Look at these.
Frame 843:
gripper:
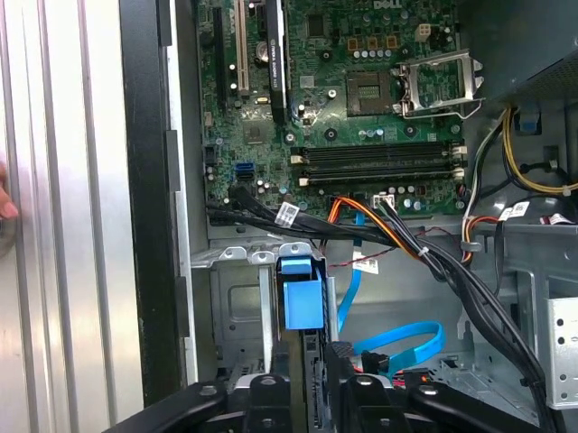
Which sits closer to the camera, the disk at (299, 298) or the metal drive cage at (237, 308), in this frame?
disk
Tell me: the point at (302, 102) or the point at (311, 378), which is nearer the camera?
point at (311, 378)
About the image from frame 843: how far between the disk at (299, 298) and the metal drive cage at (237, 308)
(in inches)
6.7
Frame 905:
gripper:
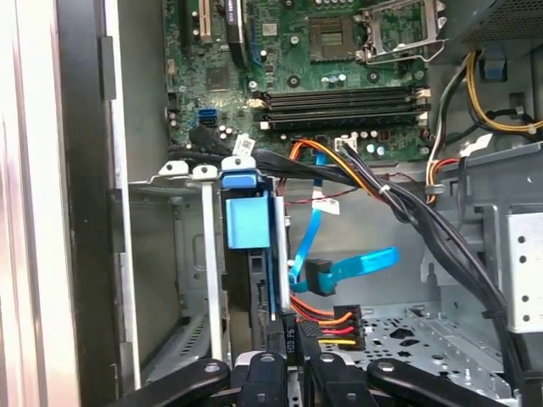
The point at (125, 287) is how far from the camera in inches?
6.5
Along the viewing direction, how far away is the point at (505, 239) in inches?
6.8
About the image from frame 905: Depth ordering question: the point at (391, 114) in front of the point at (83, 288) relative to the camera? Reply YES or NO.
NO.
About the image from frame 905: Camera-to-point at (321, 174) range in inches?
10.3
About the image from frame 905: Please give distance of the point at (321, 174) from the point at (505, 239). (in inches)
5.0
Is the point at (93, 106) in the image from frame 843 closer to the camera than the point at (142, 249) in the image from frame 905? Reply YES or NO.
NO.
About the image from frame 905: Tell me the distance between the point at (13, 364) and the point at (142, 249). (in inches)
9.1
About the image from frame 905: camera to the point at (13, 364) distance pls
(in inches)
13.3
